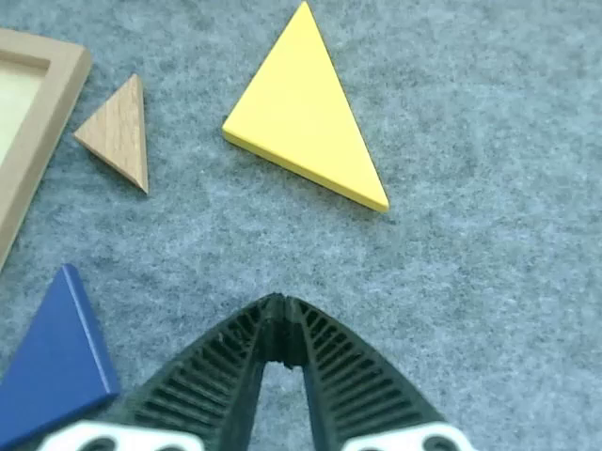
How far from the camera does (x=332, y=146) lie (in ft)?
0.518

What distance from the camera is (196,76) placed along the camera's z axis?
6.87 inches

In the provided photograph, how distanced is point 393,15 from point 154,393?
17.5 centimetres

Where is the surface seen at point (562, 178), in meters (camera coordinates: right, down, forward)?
(0.097, -0.019, 0.165)

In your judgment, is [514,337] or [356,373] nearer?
[356,373]

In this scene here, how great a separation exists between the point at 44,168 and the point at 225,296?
0.269 ft

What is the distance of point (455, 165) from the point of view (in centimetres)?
16.6

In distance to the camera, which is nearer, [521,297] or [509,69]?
[521,297]

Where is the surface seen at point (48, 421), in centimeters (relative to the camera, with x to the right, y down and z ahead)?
(-8.0, 5.9, 12.8)

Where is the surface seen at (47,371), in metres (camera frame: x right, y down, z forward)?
(-0.082, 0.045, 0.132)

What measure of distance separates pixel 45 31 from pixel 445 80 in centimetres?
17.0

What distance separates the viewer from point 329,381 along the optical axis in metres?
0.090

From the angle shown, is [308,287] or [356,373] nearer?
[356,373]

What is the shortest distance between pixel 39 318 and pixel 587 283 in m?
0.189

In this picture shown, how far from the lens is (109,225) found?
0.513ft

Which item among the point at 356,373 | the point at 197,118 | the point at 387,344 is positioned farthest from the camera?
the point at 197,118

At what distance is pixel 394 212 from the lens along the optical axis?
160 mm

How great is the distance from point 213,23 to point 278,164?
0.071 metres

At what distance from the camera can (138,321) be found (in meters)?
0.147

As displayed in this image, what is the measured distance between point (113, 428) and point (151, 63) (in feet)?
0.486

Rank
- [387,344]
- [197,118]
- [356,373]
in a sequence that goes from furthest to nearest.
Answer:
1. [197,118]
2. [387,344]
3. [356,373]

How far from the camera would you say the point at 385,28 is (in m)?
0.184

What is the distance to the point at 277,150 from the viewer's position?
156 millimetres
